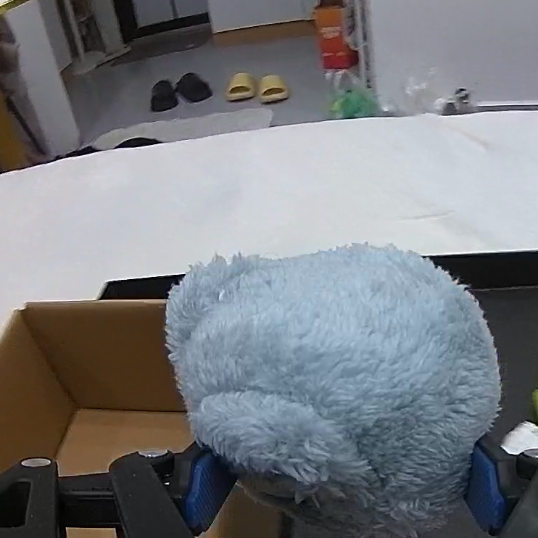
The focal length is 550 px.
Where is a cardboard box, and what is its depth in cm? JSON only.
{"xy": [77, 383], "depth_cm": 31.2}
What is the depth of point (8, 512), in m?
0.075
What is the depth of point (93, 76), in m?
2.524
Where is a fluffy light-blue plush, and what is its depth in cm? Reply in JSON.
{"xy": [338, 377], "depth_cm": 9.9}
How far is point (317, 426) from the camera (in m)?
0.098
